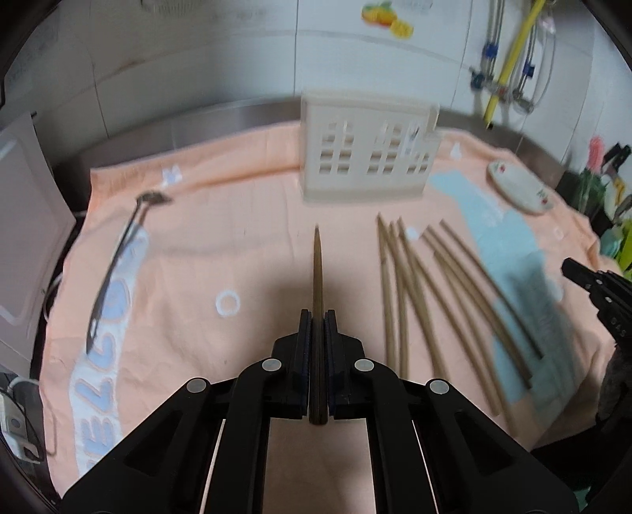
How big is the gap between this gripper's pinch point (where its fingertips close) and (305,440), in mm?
107

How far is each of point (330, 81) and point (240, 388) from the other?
0.413m

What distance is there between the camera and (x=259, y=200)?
1.041 feet

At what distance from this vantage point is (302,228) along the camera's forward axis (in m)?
0.288

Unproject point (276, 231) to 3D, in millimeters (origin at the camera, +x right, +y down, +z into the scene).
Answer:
(-49, -29, 282)

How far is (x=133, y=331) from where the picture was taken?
0.595 ft

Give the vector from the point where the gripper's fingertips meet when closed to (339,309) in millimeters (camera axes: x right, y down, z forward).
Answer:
(20, 16, 93)

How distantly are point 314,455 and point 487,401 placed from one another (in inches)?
6.53

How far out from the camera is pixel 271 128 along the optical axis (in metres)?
0.327

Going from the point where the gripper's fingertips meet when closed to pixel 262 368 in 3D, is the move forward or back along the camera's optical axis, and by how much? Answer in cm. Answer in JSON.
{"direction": "back", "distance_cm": 5.8}

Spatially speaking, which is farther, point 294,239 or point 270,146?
point 270,146

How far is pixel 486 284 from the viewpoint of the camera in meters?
0.249

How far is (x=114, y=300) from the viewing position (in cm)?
19.1

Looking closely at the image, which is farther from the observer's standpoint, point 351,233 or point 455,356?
point 351,233

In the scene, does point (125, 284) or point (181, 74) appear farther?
point (181, 74)

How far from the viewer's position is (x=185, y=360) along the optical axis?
0.176 m

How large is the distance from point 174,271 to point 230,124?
0.231 meters

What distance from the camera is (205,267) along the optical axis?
0.783 feet

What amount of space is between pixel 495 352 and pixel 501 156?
19.82 inches

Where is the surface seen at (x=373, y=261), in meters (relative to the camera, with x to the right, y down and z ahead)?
(0.061, 0.007, 0.263)

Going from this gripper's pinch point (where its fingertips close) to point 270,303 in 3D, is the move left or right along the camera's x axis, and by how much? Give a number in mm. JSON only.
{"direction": "left", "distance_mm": 44}

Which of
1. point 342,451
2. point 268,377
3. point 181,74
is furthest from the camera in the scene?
point 181,74

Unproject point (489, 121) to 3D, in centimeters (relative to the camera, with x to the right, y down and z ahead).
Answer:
(40.5, -31.7, 40.2)

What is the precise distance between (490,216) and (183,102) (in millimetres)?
540

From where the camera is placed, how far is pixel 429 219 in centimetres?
32.0

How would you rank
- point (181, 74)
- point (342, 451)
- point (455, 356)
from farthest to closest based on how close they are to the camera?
point (181, 74) → point (455, 356) → point (342, 451)

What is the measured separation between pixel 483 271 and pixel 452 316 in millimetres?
96
